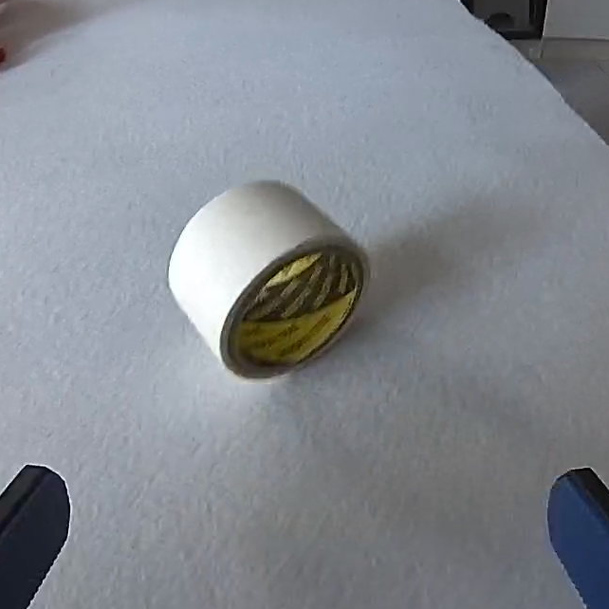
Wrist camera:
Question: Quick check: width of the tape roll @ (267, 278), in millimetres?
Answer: I'd say 53 mm.

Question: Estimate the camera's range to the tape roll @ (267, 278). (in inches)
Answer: 5.4 in from the camera.

